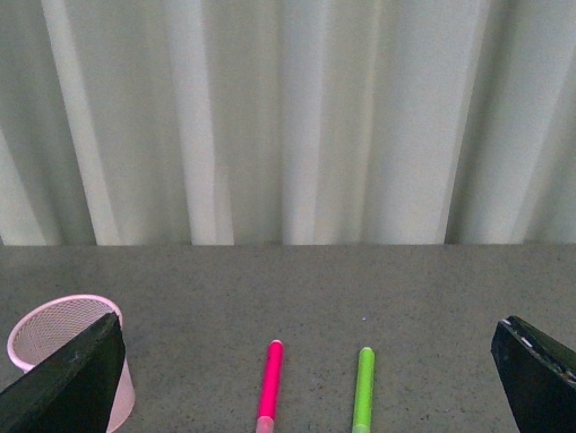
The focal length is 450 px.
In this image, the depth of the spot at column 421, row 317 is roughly 53.1cm.
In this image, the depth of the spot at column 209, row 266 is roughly 61.9cm.
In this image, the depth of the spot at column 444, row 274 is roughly 60.6cm.
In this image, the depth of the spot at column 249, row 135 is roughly 62.8cm.
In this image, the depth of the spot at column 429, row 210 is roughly 65.4cm.
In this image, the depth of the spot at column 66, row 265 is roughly 61.3cm.
